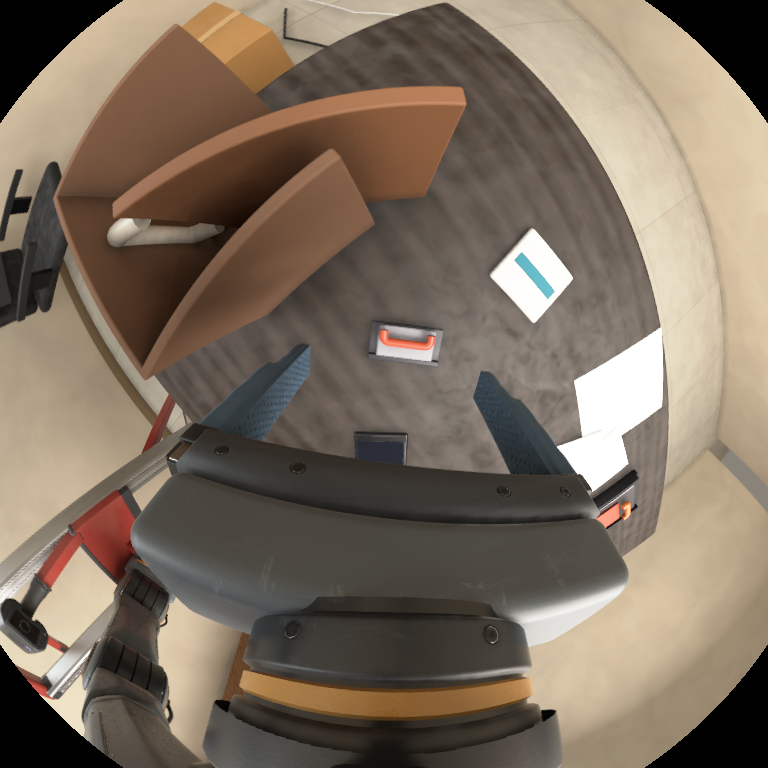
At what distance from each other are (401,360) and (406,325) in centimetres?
4.4

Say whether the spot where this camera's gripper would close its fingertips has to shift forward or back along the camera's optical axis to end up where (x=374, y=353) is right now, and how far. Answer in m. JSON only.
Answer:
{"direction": "forward", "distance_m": 0.139}

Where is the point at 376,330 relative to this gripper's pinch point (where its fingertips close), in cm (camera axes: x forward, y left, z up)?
(13.2, 1.7, 5.7)

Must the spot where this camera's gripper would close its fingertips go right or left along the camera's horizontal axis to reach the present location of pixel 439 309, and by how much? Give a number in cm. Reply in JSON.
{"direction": "right", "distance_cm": 6.0}

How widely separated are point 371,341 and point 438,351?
85mm

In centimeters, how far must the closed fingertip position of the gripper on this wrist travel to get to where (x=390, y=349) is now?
13.8

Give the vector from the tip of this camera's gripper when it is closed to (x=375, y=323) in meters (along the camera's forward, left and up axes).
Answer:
(0.128, 0.018, 0.065)

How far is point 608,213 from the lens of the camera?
253 millimetres

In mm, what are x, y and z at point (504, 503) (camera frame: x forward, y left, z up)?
(67, -33, -33)

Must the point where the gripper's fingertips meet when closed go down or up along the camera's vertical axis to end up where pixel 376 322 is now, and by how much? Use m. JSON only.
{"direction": "up", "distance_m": 0.066}

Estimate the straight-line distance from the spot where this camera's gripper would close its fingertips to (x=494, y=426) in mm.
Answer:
83

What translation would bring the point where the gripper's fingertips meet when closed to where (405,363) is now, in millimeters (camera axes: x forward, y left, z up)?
(154, -20, 18)

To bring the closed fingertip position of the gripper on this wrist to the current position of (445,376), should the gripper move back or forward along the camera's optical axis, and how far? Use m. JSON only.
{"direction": "forward", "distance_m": 0.160}

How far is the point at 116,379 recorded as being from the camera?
3.710 ft

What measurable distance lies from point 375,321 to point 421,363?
0.08 metres

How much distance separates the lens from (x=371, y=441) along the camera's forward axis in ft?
1.33

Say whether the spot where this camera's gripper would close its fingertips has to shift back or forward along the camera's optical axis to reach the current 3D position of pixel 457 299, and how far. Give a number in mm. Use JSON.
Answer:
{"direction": "forward", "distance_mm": 117}

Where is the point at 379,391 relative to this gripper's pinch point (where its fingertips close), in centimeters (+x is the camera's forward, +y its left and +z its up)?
(17.2, 1.4, -1.9)

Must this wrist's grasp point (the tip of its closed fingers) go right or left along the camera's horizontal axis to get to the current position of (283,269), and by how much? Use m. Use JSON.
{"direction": "left", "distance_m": 0.089}

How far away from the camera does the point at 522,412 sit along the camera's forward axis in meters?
0.14
